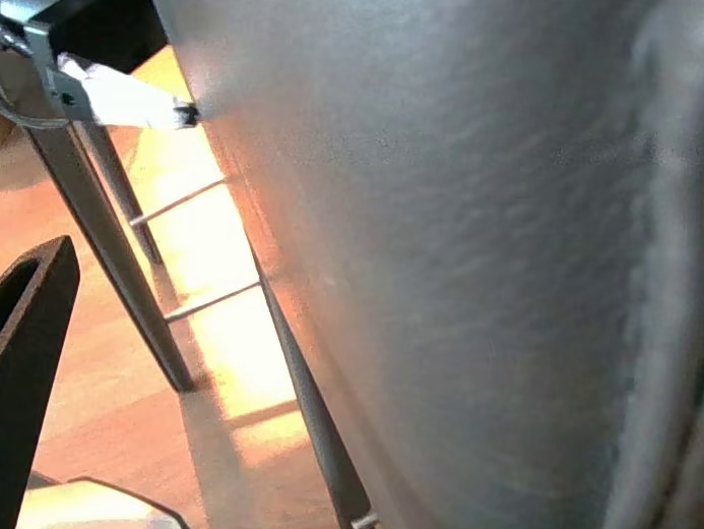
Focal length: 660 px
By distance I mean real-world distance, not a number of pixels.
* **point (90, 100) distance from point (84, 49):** 3.3 cm.
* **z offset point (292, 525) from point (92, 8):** 49.5 cm.
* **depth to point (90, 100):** 30.0 cm.
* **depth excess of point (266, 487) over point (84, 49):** 54.2 cm.
